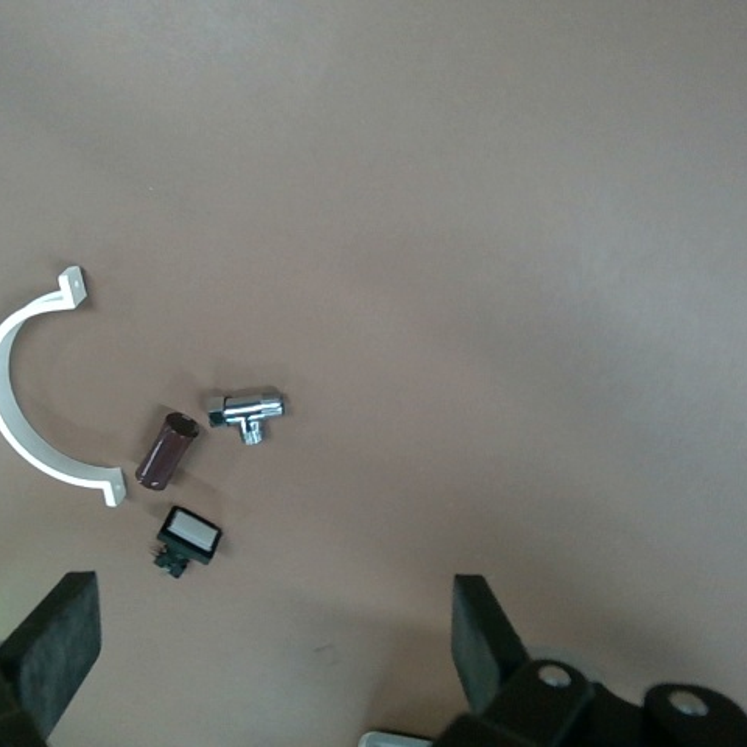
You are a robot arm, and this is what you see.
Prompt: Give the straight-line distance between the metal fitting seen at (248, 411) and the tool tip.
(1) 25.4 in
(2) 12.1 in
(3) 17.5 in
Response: 2

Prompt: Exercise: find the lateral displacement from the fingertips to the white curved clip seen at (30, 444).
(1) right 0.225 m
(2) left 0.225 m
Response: 2

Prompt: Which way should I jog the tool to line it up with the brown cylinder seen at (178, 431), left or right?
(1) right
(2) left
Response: 2

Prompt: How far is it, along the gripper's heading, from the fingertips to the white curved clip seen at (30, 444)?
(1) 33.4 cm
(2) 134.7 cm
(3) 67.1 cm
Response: 1

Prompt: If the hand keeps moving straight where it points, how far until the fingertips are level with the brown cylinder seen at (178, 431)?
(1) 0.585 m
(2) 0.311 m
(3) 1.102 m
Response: 2

